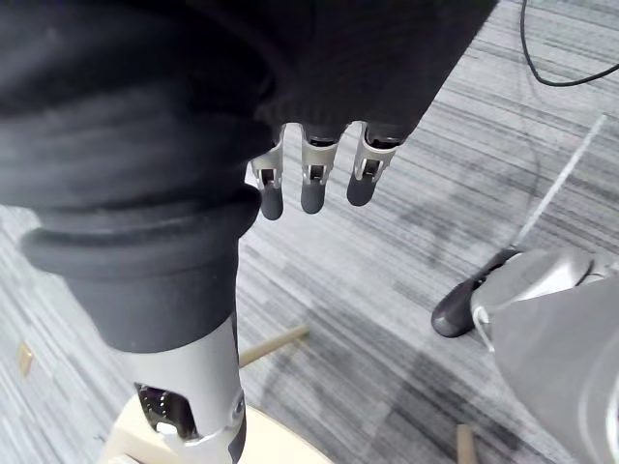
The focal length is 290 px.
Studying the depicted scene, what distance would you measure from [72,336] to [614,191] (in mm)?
1519

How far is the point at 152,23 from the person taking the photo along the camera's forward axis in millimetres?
34

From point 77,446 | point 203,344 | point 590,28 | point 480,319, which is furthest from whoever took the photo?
point 77,446

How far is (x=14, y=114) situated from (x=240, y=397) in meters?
0.081

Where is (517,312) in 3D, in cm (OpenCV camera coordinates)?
(17.8, 5.7, 23.8)

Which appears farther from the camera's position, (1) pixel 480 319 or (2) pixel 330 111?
(1) pixel 480 319

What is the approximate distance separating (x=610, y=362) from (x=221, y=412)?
0.623 ft

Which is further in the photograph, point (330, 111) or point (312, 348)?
point (312, 348)

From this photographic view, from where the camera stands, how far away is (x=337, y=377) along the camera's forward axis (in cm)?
63.5

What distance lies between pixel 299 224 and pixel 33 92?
66.5cm

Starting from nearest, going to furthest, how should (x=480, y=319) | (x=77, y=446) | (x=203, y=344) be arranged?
(x=203, y=344)
(x=480, y=319)
(x=77, y=446)

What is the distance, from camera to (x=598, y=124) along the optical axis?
486 millimetres

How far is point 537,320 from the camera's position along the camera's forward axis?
21.5 cm

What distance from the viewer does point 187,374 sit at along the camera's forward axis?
0.224ft

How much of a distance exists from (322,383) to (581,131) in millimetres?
685

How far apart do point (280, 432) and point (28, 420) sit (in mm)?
1475

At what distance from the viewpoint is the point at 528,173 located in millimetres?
524

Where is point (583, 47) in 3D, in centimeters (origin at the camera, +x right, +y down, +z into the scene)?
(50.5, -34.9, 49.9)

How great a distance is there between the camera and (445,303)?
53.4cm

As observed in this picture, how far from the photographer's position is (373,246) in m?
0.624

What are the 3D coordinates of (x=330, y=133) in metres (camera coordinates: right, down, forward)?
(0.013, -0.048, 0.127)

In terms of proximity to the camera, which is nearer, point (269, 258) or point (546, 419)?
point (546, 419)

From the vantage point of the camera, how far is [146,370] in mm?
66
